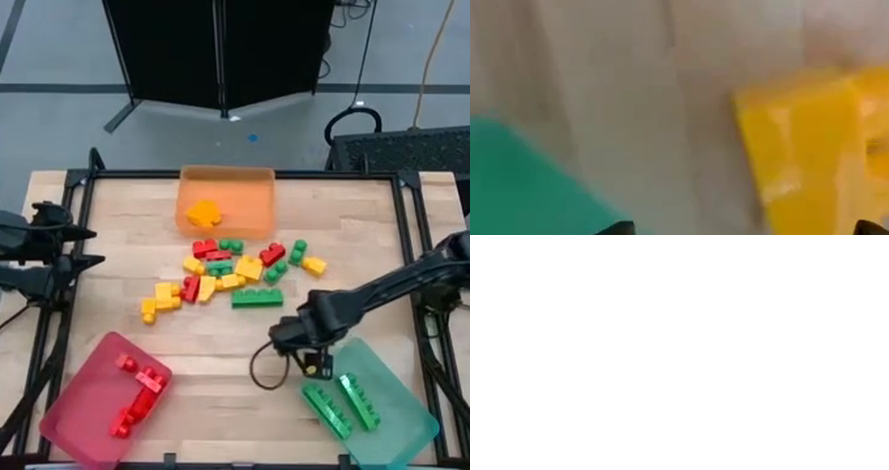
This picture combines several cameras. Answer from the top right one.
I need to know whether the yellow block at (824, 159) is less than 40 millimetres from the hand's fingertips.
No.
